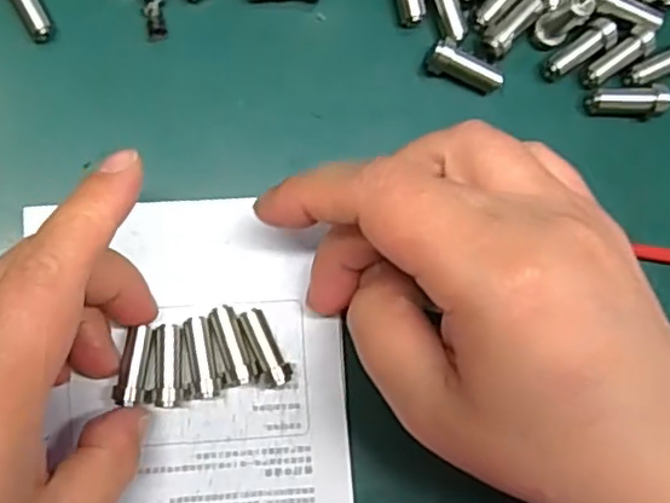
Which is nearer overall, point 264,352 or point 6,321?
point 6,321

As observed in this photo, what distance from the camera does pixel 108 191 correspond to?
18.4cm

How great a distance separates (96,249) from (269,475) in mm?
102

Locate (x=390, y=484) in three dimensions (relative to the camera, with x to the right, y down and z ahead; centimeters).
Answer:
(1.8, 8.0, 24.5)

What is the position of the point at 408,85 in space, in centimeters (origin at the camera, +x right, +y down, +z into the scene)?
(2.5, -5.9, 26.9)

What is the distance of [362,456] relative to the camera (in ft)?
0.799

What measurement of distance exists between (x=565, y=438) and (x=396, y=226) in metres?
0.066

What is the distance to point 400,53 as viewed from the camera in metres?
0.269

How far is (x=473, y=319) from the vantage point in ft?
0.578

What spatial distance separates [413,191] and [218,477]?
11.8 cm

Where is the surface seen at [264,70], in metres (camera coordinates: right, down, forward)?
(-0.026, -0.063, 0.256)

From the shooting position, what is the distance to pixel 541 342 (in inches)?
6.84

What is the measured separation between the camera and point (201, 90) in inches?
9.98

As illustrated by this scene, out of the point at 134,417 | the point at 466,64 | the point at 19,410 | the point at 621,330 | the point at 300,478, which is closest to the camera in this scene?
the point at 19,410

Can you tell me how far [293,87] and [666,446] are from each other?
0.162 metres

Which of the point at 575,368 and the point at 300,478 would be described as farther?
the point at 300,478

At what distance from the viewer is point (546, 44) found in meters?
0.278

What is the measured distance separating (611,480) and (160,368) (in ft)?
0.436

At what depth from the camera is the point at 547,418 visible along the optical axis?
17.8 centimetres

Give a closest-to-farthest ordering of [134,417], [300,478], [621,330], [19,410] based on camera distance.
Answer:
[19,410] < [621,330] < [134,417] < [300,478]

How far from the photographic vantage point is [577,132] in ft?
0.920

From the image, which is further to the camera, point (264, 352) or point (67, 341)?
point (264, 352)

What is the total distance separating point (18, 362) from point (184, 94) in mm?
125
